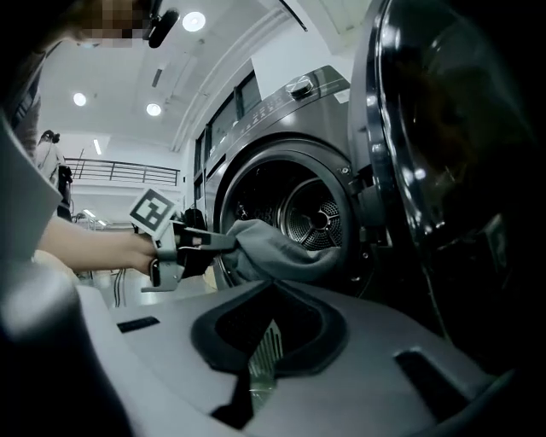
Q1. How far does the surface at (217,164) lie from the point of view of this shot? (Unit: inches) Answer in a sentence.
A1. From where the picture was taken, the surface at (217,164) is about 17.3 in away.

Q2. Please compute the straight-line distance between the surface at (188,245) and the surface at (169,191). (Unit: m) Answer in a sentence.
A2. The straight-line distance between the surface at (188,245) and the surface at (169,191) is 5.264 m.

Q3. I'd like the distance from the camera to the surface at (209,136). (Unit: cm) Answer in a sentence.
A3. The range from the camera to the surface at (209,136) is 348.9 cm.

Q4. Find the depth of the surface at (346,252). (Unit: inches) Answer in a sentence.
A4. Seen from the camera, the surface at (346,252) lies at a depth of 7.6 in.

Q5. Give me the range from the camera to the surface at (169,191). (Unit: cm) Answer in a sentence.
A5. In camera coordinates, the surface at (169,191) has a depth of 390.2 cm.

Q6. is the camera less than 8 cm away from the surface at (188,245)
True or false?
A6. false

